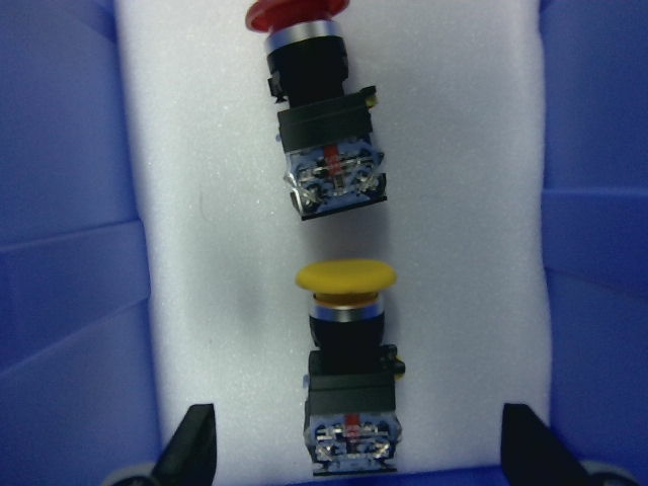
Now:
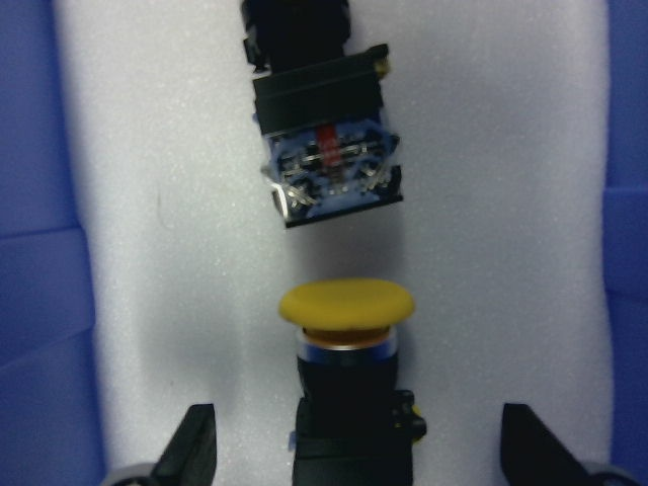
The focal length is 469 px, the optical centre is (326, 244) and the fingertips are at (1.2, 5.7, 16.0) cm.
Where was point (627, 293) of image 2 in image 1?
[561, 270]
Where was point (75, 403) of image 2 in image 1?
[134, 357]
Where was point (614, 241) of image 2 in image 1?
[550, 230]
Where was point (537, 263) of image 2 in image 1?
[491, 247]
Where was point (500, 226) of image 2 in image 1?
[463, 218]
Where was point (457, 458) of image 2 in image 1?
[431, 399]
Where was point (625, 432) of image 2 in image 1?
[562, 380]
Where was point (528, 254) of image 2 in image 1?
[484, 240]
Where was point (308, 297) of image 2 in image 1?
[316, 271]
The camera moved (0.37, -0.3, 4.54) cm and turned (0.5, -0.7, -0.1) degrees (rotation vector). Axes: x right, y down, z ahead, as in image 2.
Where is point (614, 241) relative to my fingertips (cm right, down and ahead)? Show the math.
In image 1: (550, 230)
Lens distortion: small
Without the rotation = (550, 230) rotated by (-0.5, 0.7, 0.1) degrees = (557, 234)
Shift in x = 557 − 614 = -57 px
Pixels from centre = 557 − 326 = 231 px
Depth = (focal length × move right − pixels from centre × move ahead) ÷ shift = (469 × 0.37 − 231 × 4.54) ÷ (-57) = (173.53 − 1048.74) ÷ (-57) = -875.21 ÷ (-57) = 15.4 cm
Right of the camera = (x − centre x) × depth ÷ focal length = (614 − 326) × 15.4 ÷ 469 = 9.5 cm
Down from the camera = (y − centre y) × depth ÷ focal length = (241 − 244) × 15.4 ÷ 469 = -0.1 cm
Offset = (right, down, depth) − fingertips = (9.5, -0.1, 15.4) − (1.2, 5.7, 16.0) = (8.3, -5.8, -0.6) cm
Would the fingertips close on that exact spot? no
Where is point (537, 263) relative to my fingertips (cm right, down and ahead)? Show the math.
In image 1: (491, 247)
Lens distortion: small
Without the rotation = (491, 247) rotated by (-0.5, 0.7, 0.1) degrees = (497, 251)
Shift in x = 497 − 537 = -40 px
Pixels from centre = 497 − 326 = 171 px
Depth = (focal length × move right − pixels from centre × move ahead) ÷ shift = (469 × 0.37 − 171 × 4.54) ÷ (-40) = (173.53 − 776.34) ÷ (-40) = -602.81 ÷ (-40) = 15.1 cm
Right of the camera = (x − centre x) × depth ÷ focal length = (537 − 326) × 15.1 ÷ 469 = 6.8 cm
Down from the camera = (y − centre y) × depth ÷ focal length = (263 − 244) × 15.1 ÷ 469 = 0.6 cm
Offset = (right, down, depth) − fingertips = (6.8, 0.6, 15.1) − (1.2, 5.7, 16.0) = (5.6, -5.1, -0.9) cm
Would the fingertips close on that exact spot? no
